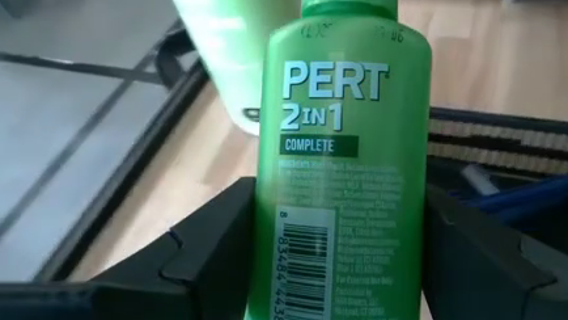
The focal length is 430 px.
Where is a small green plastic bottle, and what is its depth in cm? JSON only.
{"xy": [339, 142], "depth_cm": 8.7}
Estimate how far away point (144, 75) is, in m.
2.117
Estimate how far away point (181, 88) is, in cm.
49.8
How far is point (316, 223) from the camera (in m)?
0.087
